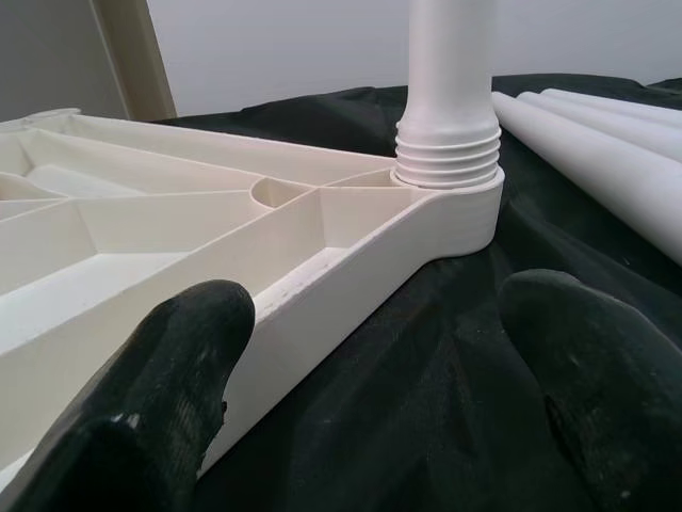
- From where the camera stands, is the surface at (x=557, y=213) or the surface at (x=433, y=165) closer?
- The surface at (x=433, y=165) is in front.
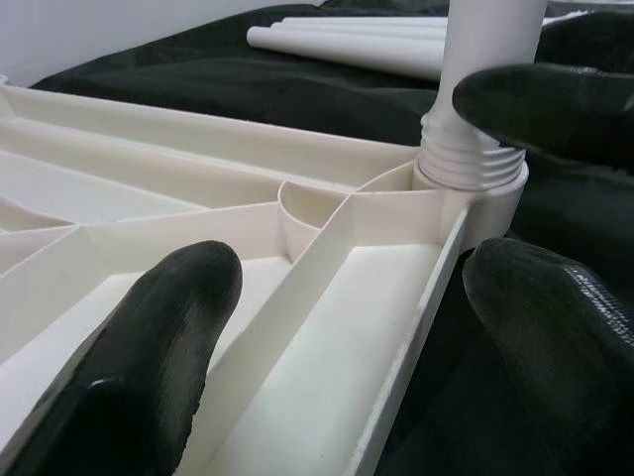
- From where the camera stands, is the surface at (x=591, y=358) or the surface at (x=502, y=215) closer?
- The surface at (x=591, y=358) is in front.
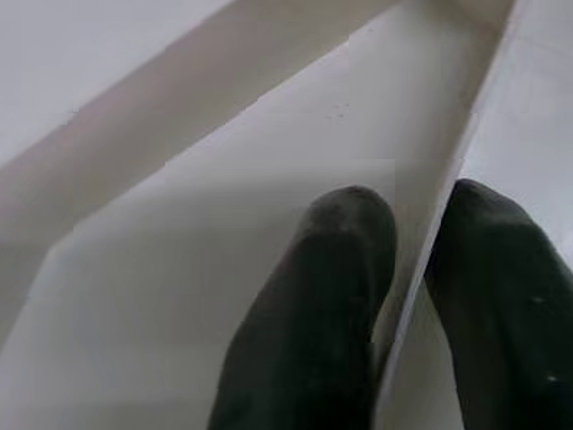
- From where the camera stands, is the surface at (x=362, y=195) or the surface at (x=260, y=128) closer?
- The surface at (x=362, y=195) is in front.
